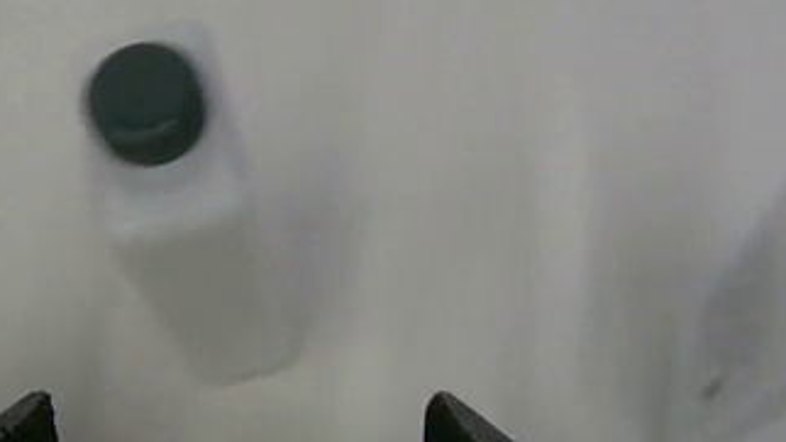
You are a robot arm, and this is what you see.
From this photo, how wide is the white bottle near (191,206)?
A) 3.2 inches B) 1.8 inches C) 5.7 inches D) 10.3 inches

B

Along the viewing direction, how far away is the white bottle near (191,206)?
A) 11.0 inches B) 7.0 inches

A

